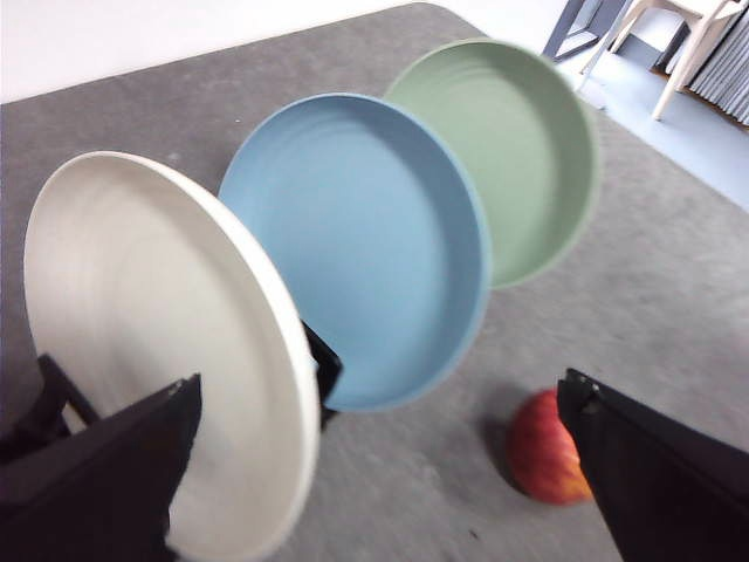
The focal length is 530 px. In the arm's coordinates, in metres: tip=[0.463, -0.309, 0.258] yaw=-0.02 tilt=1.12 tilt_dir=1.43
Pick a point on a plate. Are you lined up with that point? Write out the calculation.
Plate: pixel (363, 210)
Spot straight below the gripper: below the picture
Offset right in the picture ≈ 0.013 m
Offset up in the picture ≈ 0.203 m
Picture right, in the arm's axes = (cos(yaw), sin(yaw)) = (cos(-0.02), sin(-0.02)) = (1.000, -0.020)
Picture up, in the arm's axes = (-sin(yaw), cos(yaw)) = (0.020, 1.000)
Move = offset right × picture right + offset up × picture up = 0.013 × (1.000, -0.020) + 0.203 × (0.020, 1.000) = (0.017, 0.203) m
Target = tip + move = (0.463, -0.309) + (0.017, 0.203) = (0.480, -0.106) m
Length of the move = √(0.017² + 0.203²) = 0.204 m
Lined up (within 0.02 m)? 0.204 ≥ 0.02, so no
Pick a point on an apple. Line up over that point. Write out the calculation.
Apple: pixel (540, 445)
Spot straight below the gripper: below the picture
Offset right in the picture ≈ 0.148 m
Offset up in the picture ≈ 0.087 m
Picture right, in the arm's axes = (cos(yaw), sin(yaw)) = (cos(-0.02), sin(-0.02)) = (1.000, -0.020)
Picture up, in the arm's axes = (-sin(yaw), cos(yaw)) = (0.020, 1.000)
Move = offset right × picture right + offset up × picture up = 0.148 × (1.000, -0.020) + 0.087 × (0.020, 1.000) = (0.150, 0.084) m
Target = tip + move = (0.463, -0.309) + (0.150, 0.084) = (0.613, -0.225) m
Length of the move = √(0.150² + 0.084²) = 0.172 m
Lined up before the move (within 0.02 m)? 0.172 ≥ 0.02, so no
